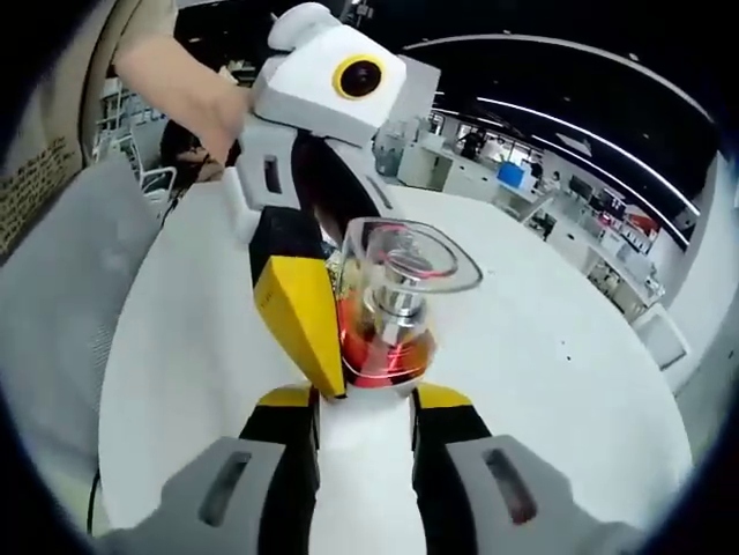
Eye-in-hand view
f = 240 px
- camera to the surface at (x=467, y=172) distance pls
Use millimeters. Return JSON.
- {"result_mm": 2545}
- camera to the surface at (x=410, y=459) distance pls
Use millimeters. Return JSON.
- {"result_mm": 155}
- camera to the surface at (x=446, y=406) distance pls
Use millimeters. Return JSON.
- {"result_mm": 82}
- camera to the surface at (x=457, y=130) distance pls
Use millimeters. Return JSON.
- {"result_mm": 4694}
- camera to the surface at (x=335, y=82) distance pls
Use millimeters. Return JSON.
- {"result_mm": 91}
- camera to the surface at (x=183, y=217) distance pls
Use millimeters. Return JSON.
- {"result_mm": 363}
